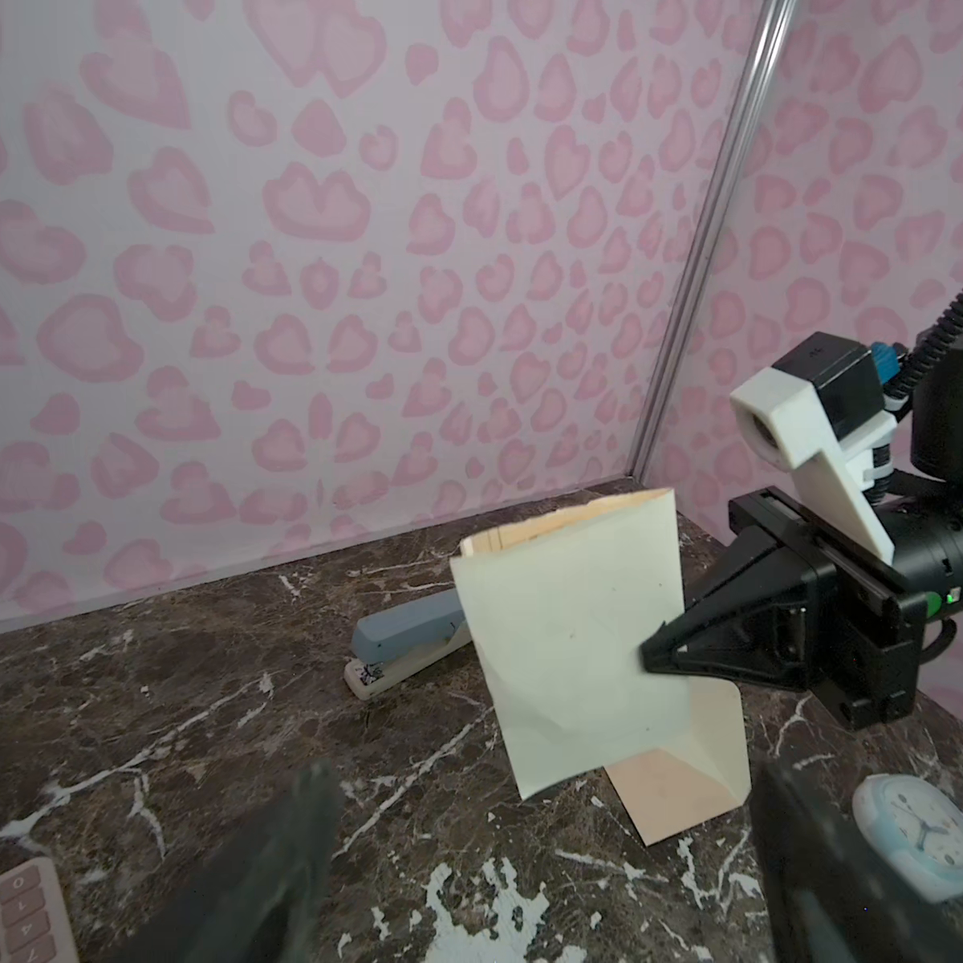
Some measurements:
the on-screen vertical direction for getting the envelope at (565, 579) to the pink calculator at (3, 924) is down
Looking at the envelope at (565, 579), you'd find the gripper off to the left in this shot.
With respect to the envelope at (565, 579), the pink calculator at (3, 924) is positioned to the left in the frame.
